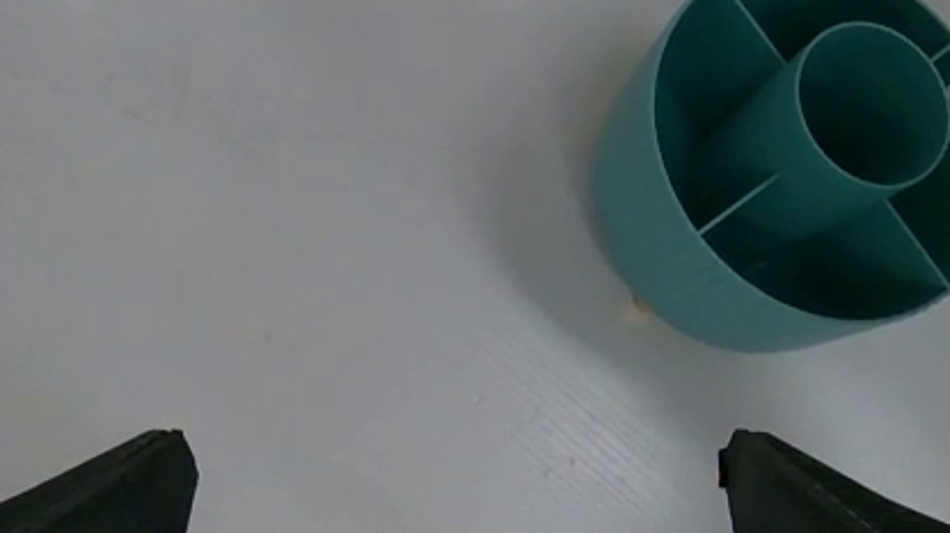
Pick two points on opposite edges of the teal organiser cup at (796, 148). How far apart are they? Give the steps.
Real size ≈ 13.5 cm
Endpoints: (599, 215), (946, 99)
Size in the image = sqrt((946 - 599)^2 + (215 - 99)^2) = 366 px
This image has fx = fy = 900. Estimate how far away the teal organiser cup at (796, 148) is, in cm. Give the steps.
Depth = focal length * real size / size in the image = 900 * 13.5 / 366 = 33.2 cm
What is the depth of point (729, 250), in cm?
38.7
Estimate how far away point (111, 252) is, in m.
0.363
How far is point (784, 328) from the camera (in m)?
0.335
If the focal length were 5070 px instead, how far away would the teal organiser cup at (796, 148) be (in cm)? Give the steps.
Depth = focal length * real size / size in the image = 5070 * 13.5 / 366 = 187.0 cm
